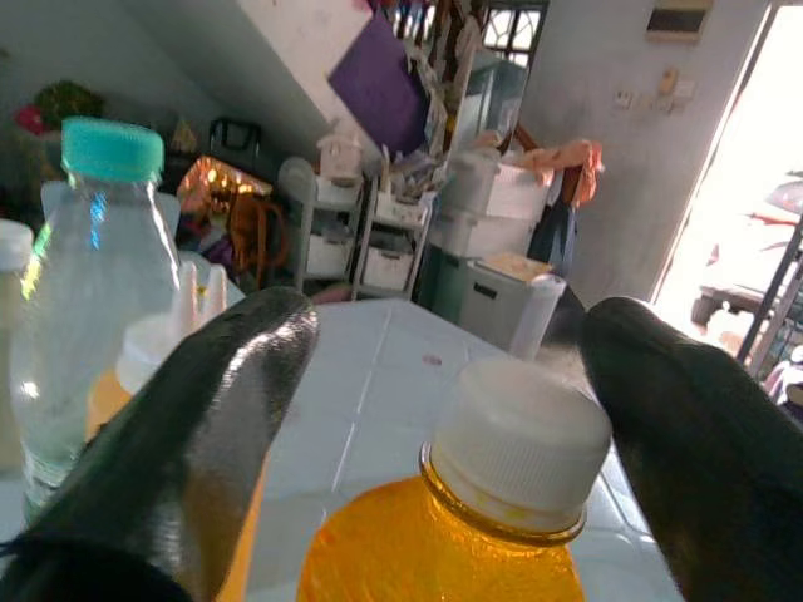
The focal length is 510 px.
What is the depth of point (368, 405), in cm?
45.8
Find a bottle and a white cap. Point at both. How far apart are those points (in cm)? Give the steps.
Bottle: pixel (478, 527), depth ≈ 8.1 cm
White cap: pixel (522, 442), depth ≈ 7.8 cm
Offset across the image ≈ 1.6 cm
Depth offset = 8.1 - 7.8 = 0.3 cm
Total distance = √(offset across the image² + depth offset²) = √(1.6² + 0.3²) = 1.6 cm
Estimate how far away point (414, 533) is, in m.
0.086
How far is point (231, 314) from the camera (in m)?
0.081
